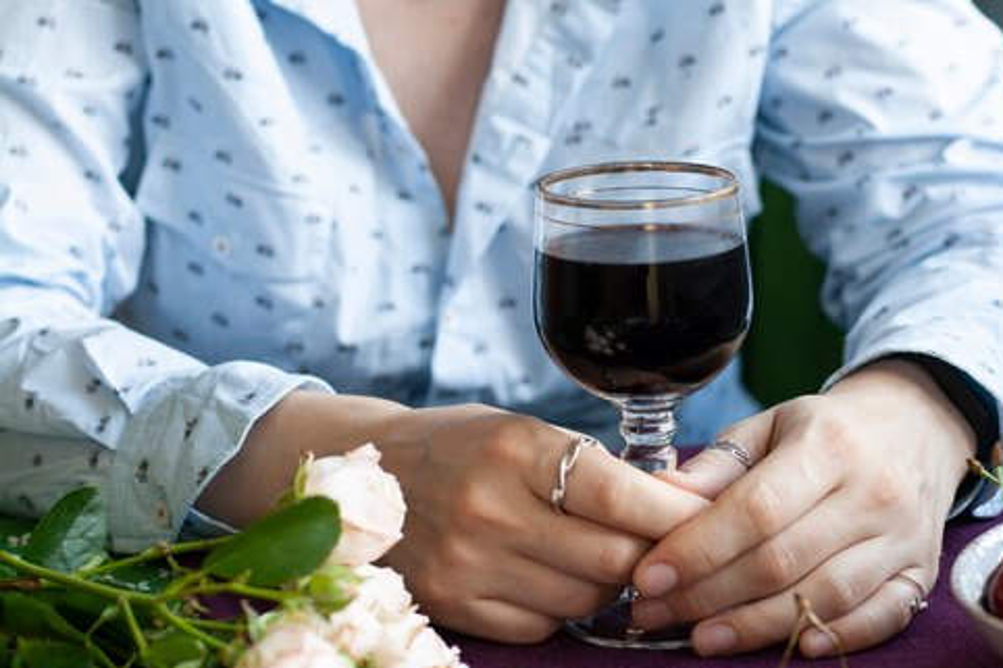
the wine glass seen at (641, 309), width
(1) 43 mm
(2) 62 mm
2
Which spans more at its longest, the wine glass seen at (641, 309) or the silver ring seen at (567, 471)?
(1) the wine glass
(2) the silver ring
1
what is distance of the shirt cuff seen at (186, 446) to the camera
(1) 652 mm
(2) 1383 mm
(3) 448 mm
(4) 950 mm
4
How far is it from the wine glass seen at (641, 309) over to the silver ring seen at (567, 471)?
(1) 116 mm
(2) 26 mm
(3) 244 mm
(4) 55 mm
4
